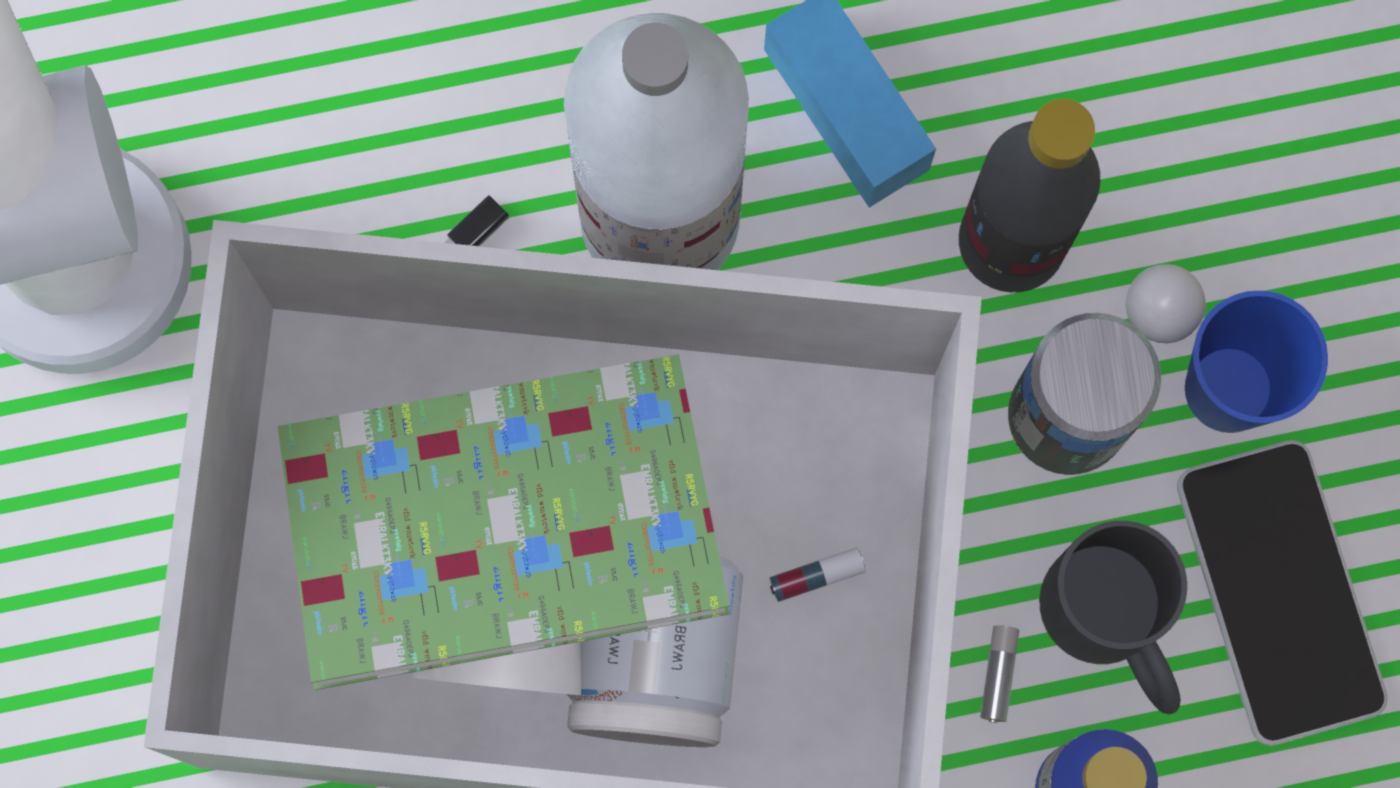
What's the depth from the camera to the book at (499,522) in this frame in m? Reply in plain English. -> Depth: 1.52 metres.
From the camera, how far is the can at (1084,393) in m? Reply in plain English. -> The depth is 1.56 metres.
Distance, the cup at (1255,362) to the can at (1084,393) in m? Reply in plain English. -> Roughly 0.17 metres in a straight line.
